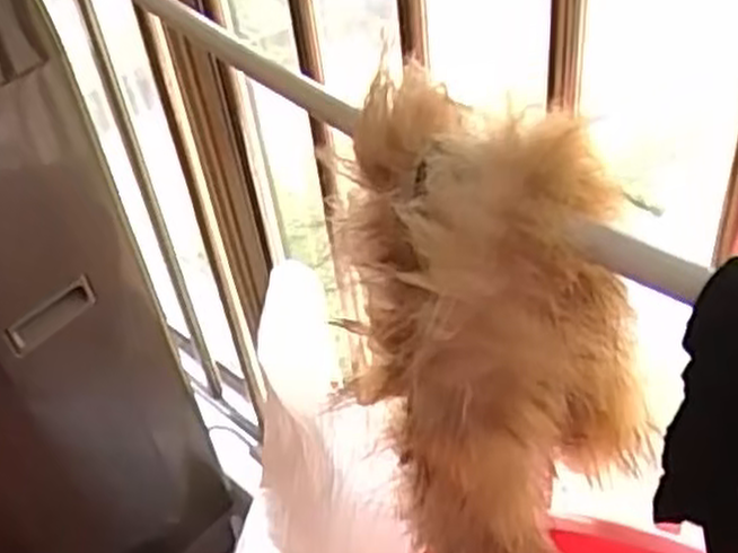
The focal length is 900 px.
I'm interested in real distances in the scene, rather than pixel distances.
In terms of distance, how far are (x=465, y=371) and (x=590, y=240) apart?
10.0 centimetres

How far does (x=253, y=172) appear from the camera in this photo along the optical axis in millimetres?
841

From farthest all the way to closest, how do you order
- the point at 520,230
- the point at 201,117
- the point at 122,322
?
the point at 122,322, the point at 201,117, the point at 520,230

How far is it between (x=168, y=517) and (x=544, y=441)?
0.92 m

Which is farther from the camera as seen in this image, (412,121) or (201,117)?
(201,117)

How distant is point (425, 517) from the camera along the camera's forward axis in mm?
499

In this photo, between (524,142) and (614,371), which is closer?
(524,142)

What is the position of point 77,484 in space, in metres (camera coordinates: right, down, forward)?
(-0.383, 0.273, 1.185)

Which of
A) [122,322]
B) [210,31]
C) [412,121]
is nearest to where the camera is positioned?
[412,121]

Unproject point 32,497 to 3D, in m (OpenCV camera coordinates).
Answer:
(-0.434, 0.284, 1.163)

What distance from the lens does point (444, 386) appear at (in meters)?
0.43

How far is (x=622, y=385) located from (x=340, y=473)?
39.1 centimetres

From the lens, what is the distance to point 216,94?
891 millimetres

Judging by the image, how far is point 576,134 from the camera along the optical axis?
0.37 meters

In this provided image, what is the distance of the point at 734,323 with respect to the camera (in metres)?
0.30

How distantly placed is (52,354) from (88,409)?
0.09 m

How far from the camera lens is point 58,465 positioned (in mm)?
1169

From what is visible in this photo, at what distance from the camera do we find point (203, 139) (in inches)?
38.51

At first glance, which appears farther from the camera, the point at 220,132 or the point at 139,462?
the point at 139,462

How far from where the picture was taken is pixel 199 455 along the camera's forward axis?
1.25 metres

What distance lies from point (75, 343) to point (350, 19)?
0.55 metres

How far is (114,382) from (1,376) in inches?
5.36

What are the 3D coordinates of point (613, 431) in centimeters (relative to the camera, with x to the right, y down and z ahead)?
(12.7, 8.0, 46.7)
